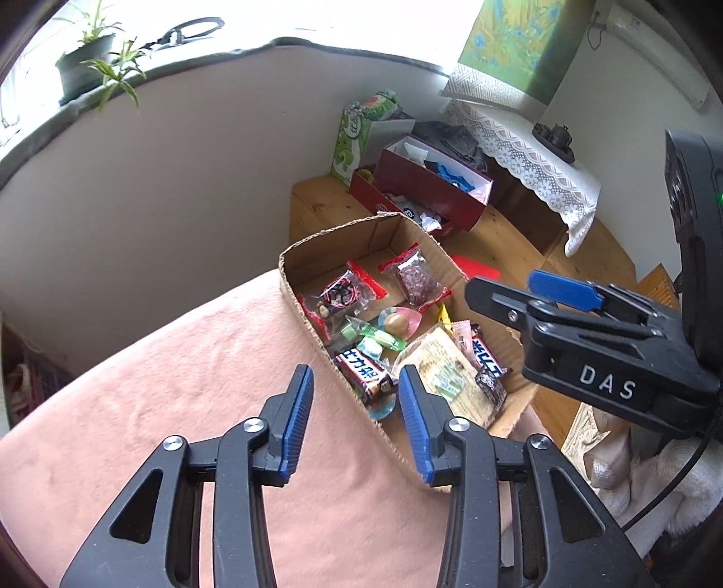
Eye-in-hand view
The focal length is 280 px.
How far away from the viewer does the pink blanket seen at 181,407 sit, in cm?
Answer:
21.4 cm.
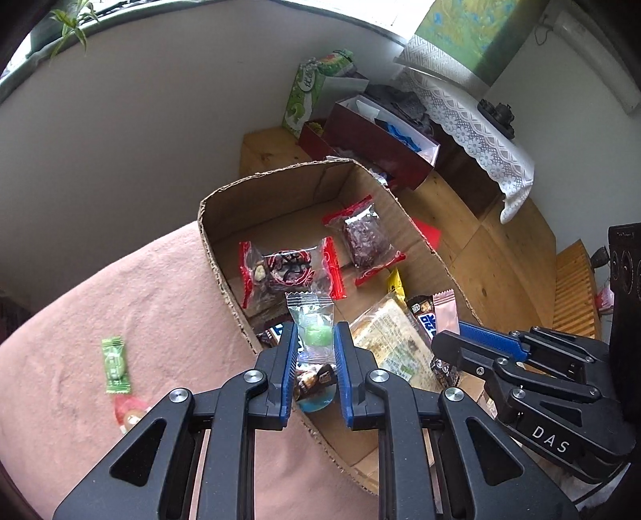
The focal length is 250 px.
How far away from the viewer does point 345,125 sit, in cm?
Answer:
57.7 cm.
